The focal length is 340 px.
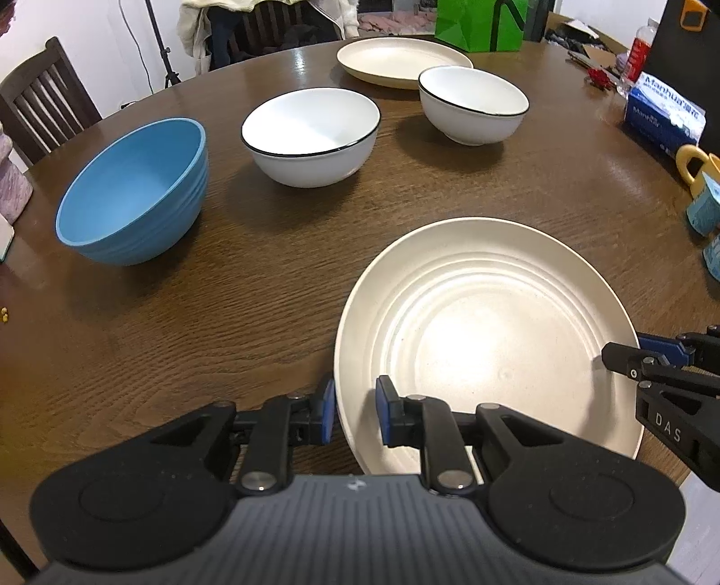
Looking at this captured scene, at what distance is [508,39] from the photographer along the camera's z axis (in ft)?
1.59

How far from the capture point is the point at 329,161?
0.23 m

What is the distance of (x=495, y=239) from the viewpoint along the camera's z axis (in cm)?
21.1

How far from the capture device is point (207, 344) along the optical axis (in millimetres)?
218

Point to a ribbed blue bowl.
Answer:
(134, 193)

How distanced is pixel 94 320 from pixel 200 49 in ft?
3.88

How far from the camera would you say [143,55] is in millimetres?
996

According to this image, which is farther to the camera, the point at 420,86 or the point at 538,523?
the point at 420,86

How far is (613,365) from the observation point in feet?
0.54

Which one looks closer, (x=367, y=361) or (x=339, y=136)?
(x=367, y=361)

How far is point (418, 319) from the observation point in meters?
0.20

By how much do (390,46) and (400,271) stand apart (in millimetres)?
478

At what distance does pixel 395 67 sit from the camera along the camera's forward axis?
414 millimetres

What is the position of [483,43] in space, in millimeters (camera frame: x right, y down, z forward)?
(243, -499, 477)

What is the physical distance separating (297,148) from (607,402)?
0.33 metres

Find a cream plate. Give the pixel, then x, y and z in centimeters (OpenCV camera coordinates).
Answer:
(486, 333), at (8.1, 2.1, 20.2)

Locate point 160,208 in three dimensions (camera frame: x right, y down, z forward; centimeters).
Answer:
(-13.3, -6.2, 19.4)

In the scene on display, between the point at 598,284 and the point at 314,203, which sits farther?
the point at 314,203

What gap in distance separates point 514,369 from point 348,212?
6.98 inches
